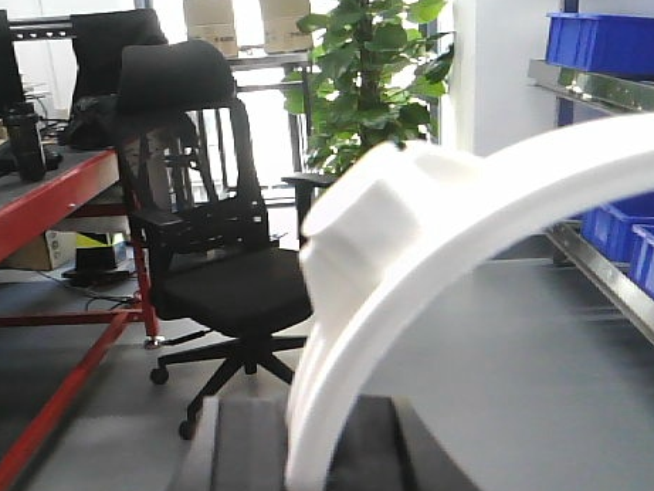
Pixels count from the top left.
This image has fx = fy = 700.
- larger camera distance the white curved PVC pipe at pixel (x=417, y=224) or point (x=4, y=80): point (x=4, y=80)
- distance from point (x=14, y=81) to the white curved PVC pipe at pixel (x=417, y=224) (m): 2.33
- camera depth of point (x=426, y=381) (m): 2.20
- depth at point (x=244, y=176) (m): 2.29
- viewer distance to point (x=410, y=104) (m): 3.18
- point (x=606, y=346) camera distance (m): 2.33
